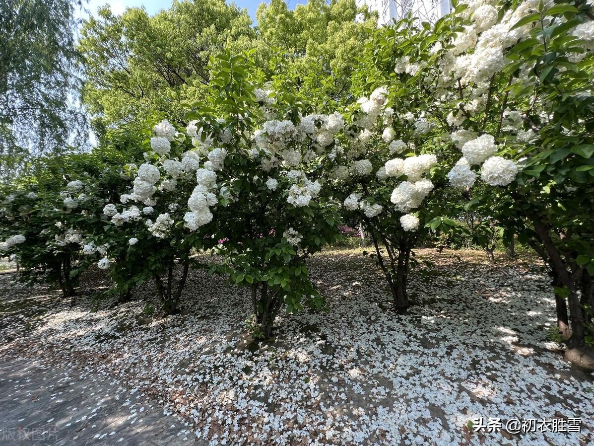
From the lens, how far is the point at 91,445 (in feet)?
5.94

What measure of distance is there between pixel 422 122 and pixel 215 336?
3362mm

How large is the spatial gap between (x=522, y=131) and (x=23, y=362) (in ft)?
18.9

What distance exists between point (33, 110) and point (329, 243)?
6277mm

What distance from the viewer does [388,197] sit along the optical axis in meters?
2.50

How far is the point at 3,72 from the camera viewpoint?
13.5ft

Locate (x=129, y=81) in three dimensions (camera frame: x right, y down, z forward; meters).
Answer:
(-5.63, -4.77, 8.35)

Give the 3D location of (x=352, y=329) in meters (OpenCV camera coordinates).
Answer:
(0.68, 1.29, 3.02)

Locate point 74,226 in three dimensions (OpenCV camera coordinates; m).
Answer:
(-3.26, 0.05, 3.64)

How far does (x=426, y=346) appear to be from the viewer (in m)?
2.59

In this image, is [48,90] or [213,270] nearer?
[213,270]

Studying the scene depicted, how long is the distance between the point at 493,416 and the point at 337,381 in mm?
1159

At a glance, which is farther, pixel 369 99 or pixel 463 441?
pixel 369 99

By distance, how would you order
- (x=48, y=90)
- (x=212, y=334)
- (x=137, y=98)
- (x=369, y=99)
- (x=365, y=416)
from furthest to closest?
(x=137, y=98) > (x=48, y=90) > (x=212, y=334) > (x=369, y=99) > (x=365, y=416)

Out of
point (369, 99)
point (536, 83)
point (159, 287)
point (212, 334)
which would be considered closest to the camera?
point (536, 83)

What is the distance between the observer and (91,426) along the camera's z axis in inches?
78.1

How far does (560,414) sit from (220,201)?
296cm

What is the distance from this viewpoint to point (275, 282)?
6.70 feet

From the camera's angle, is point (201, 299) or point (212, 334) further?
point (201, 299)

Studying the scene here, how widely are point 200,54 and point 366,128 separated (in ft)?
25.3

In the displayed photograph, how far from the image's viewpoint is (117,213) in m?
3.04

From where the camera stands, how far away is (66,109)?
5047 millimetres

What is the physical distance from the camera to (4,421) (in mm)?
2085
